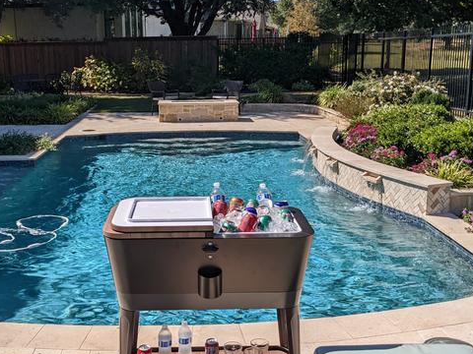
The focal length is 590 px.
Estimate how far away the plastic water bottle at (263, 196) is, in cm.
367.0
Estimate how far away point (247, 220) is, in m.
3.26
